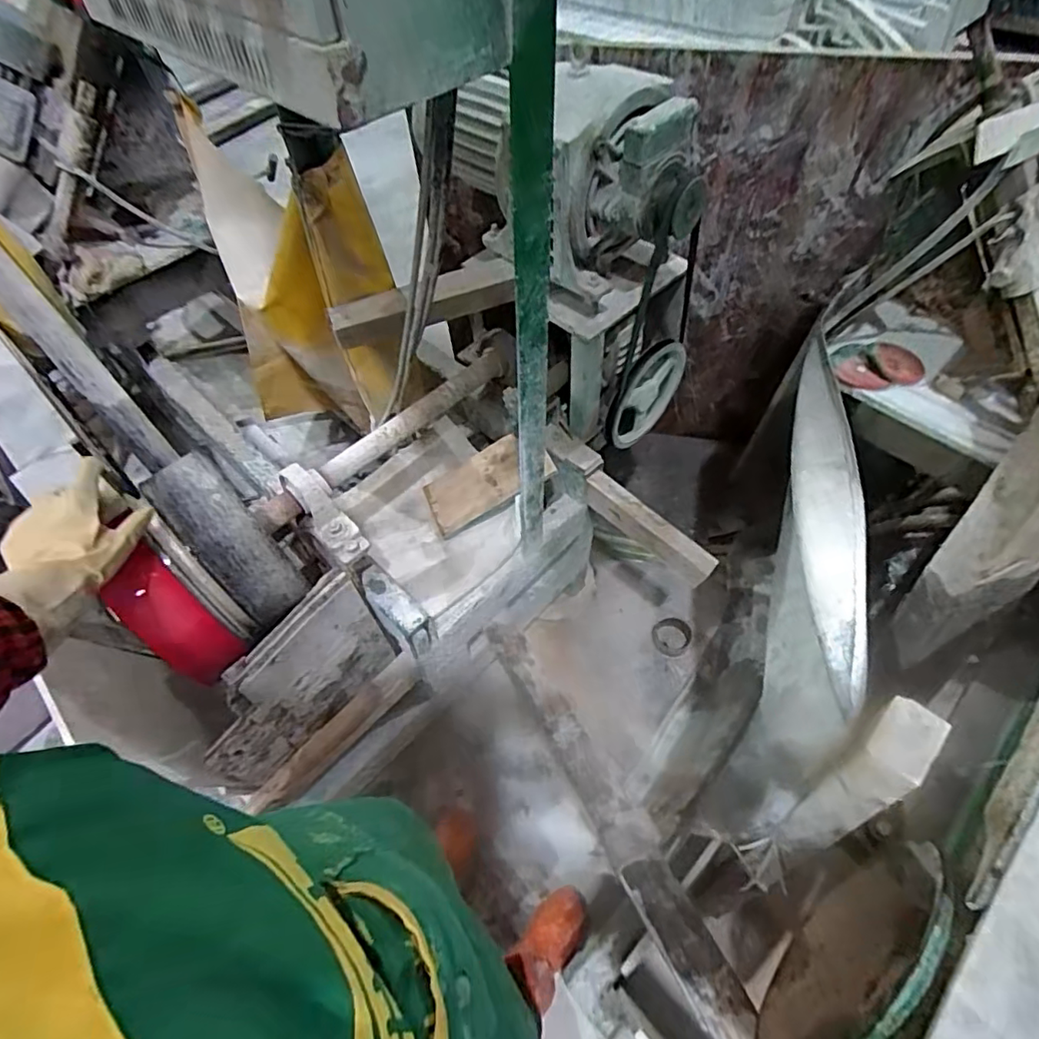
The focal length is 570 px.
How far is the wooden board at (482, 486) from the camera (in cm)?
107.8
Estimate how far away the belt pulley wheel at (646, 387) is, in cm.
104.6
